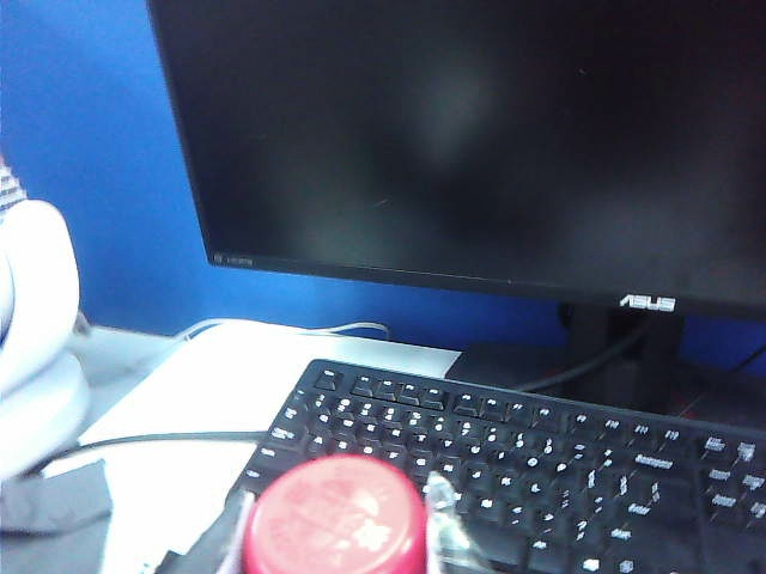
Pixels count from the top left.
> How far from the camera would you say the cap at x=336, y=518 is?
90mm
